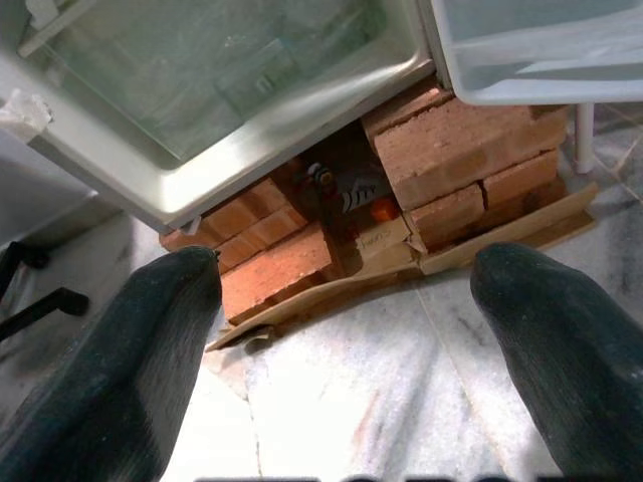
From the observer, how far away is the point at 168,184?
594 mm

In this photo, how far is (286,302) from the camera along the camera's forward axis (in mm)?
615

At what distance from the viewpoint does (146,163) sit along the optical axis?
1.906ft

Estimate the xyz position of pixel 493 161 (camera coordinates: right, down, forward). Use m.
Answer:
(0.207, -0.098, 0.490)

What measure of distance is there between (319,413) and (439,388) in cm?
17.7

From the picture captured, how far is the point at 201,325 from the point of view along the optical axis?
8.8cm

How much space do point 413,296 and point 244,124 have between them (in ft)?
1.179

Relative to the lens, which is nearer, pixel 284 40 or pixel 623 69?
pixel 623 69

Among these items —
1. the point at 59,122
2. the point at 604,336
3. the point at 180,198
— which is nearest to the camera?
the point at 604,336

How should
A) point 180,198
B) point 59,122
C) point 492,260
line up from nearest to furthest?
point 492,260, point 59,122, point 180,198

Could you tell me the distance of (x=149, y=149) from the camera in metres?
0.583

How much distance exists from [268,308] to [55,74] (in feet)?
1.398

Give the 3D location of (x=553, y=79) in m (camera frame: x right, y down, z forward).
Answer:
(0.193, -0.135, 0.336)

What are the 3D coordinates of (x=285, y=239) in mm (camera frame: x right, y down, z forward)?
(-62, -4, 691)

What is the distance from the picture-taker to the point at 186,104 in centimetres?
55.2

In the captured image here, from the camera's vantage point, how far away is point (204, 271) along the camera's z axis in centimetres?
8.7

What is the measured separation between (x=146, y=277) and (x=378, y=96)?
1.630 feet

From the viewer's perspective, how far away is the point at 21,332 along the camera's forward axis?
1.011m

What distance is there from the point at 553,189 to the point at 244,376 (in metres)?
0.547

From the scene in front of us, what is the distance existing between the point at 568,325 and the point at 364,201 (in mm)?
674

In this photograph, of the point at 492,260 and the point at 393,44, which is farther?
the point at 393,44

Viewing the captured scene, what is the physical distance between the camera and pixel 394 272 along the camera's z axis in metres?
0.601

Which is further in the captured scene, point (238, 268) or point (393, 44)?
point (238, 268)
